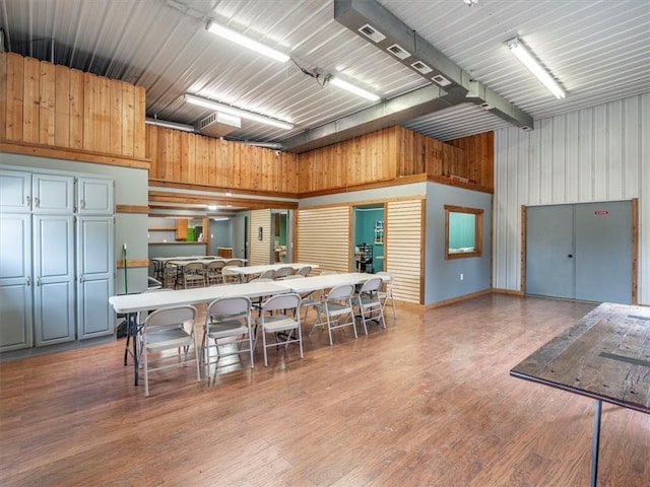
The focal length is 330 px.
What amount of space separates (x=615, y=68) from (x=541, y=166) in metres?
2.70

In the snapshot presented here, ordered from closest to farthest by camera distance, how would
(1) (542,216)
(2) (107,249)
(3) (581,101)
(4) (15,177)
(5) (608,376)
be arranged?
1. (5) (608,376)
2. (4) (15,177)
3. (2) (107,249)
4. (3) (581,101)
5. (1) (542,216)

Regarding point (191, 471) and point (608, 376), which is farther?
point (191, 471)

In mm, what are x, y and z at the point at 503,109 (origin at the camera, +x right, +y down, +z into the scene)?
(3475, -2624, 6398)

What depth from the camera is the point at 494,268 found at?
28.1 feet

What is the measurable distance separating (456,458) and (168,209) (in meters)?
11.3

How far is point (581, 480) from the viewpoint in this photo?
1989 mm

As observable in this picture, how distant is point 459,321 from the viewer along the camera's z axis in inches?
225

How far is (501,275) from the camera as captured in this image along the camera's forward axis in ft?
27.8

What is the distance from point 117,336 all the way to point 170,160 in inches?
158

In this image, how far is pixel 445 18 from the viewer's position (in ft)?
13.1

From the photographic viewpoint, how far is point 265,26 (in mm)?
4145

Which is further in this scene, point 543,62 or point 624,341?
point 543,62

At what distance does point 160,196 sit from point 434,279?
19.9 feet

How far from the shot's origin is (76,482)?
197cm

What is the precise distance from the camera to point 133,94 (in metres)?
5.08

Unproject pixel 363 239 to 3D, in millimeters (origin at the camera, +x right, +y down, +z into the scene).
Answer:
(1100, -103, 9477)

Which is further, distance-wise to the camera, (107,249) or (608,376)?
(107,249)

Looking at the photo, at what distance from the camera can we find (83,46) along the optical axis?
452 cm

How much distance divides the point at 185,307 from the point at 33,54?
459 cm

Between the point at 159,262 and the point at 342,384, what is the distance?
8.39 metres

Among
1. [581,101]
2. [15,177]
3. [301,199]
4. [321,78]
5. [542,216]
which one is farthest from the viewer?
[301,199]

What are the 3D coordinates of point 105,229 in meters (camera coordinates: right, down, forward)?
(-2.89, -0.18, 4.32)
